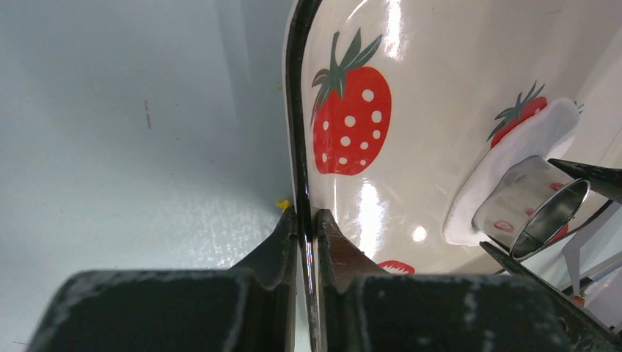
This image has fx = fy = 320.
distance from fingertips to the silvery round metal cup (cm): 14.2
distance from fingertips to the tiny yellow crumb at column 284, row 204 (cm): 1.4
